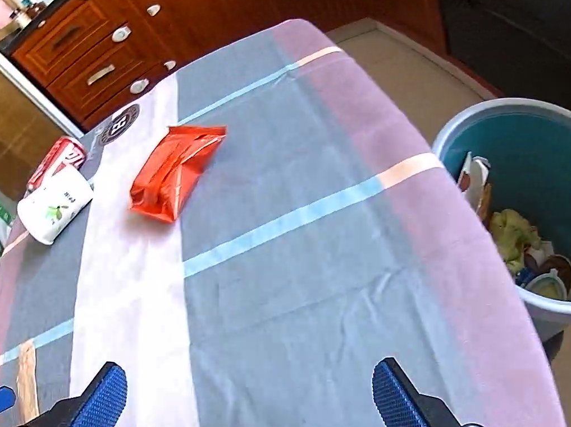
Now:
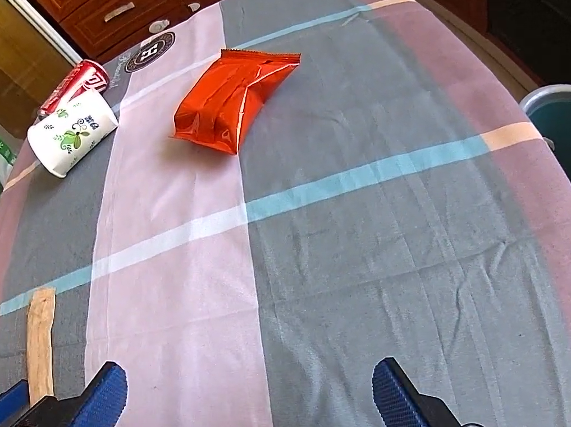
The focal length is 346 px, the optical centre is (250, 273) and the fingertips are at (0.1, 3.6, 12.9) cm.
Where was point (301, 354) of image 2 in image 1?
[218, 379]
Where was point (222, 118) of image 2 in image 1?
[163, 192]
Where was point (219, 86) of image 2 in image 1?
[160, 164]
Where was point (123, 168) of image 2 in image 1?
[97, 235]
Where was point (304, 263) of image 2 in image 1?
[222, 307]
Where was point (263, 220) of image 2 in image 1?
[194, 275]
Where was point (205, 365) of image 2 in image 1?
[154, 392]
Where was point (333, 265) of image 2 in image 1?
[244, 307]
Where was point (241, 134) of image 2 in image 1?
[179, 204]
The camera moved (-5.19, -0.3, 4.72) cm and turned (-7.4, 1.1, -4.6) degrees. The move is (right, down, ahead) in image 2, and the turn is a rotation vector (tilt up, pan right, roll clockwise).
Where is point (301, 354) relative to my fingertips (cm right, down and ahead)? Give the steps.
Match in image 1: (218, 379)
Lens distortion: small
Corrected for the turn = (218, 379) rotated by (7.4, -1.1, 4.6) degrees = (206, 329)
Parallax in x = 206 − 301 = -95 px
Pixels from centre = 206 − 250 = -44 px
Depth = (focal length × move right − pixels from centre × move ahead) / parallax = (346 × (-5.19) − (-44) × 4.72) / (-95) = (-1795.74 − (-207.68)) / (-95) = -1588.06 / (-95) = 16.7 cm
Right of the camera = (x − centre x) × depth / focal length = (301 − 250) × 16.7 / 346 = 2.5 cm
Down from the camera = (y − centre y) × depth / focal length = (354 − 273) × 16.7 / 346 = 3.9 cm
From the fingertips = (right, down, depth) − fingertips = (2.5, 3.9, 16.7) − (0.1, 3.6, 12.9) = (2.4, 0.3, 3.8) cm
Would closing now pinch that exact spot? no
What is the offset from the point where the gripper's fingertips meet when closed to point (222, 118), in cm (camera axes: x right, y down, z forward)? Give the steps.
Match in image 1: (163, 192)
Lens distortion: large, but it has little effect on this depth
Corrected for the turn = (163, 192) rotated by (7.4, -1.1, 4.6) degrees = (161, 135)
Parallax in x = 161 − 222 = -61 px
Pixels from centre = 161 − 250 = -89 px
Depth = (focal length × move right − pixels from centre × move ahead) / parallax = (346 × (-5.19) − (-89) × 4.72) / (-61) = (-1795.74 − (-420.08)) / (-61) = -1375.66 / (-61) = 22.6 cm
Right of the camera ≈ -2.0 cm
Down from the camera ≈ -10.9 cm
From the fingertips = (right, down, depth) − fingertips = (-2.0, -10.9, 22.6) − (0.1, 3.6, 12.9) = (-2.1, -14.5, 9.7) cm
Would closing now pinch that exact spot? no
